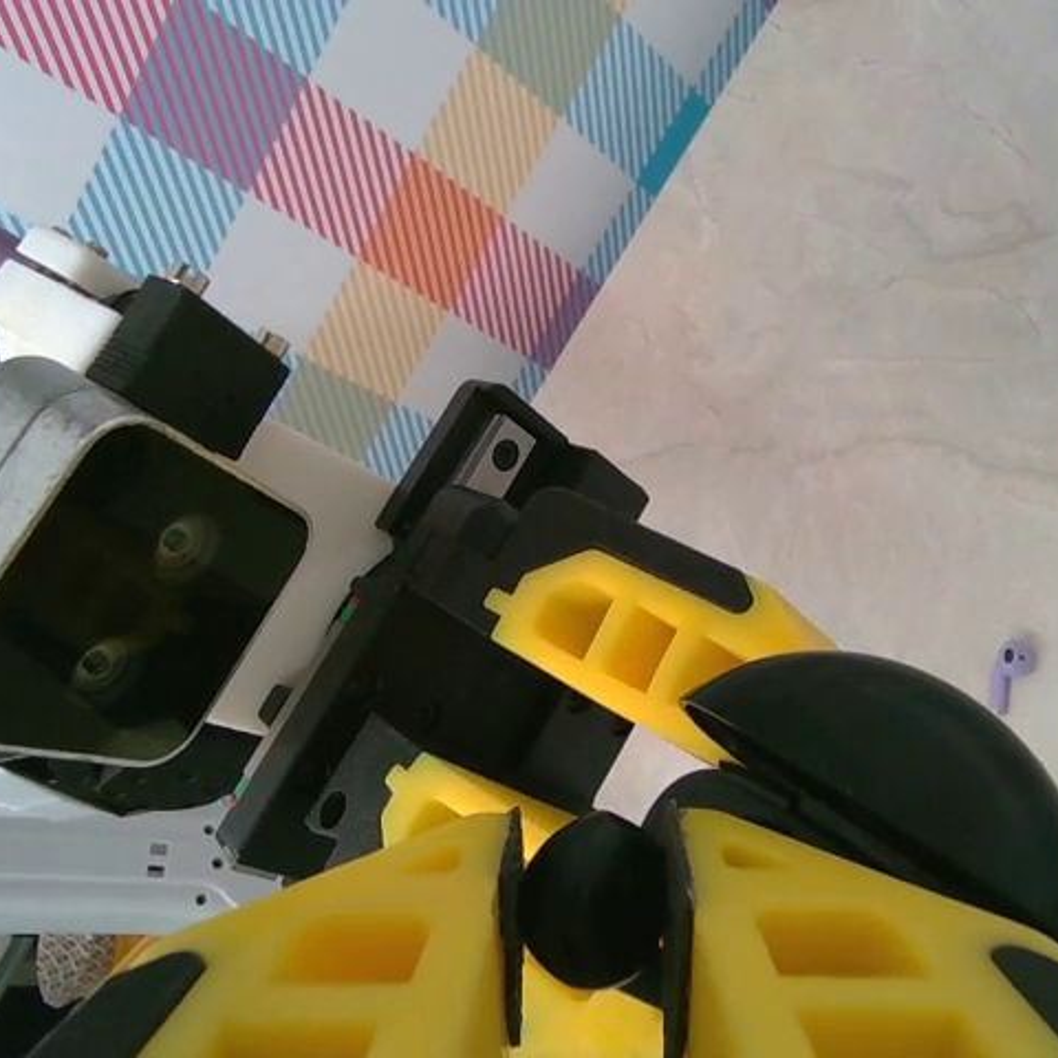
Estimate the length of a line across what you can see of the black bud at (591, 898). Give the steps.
Actual size ≈ 1.6 cm
Edge pixels: (591, 812), (591, 988)
Size in pixels = 988 − 812 = 176 px
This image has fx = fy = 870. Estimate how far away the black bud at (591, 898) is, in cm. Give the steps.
Depth = focal length × actual size / size in pixels = 870 × 1.6 / 176 = 7.9 cm
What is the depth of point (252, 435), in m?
0.122
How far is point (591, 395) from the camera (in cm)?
65.3
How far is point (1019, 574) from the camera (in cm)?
38.0
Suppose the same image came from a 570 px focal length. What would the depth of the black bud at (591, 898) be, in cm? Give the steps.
Depth = focal length × actual size / size in pixels = 570 × 1.6 / 176 = 5.2 cm
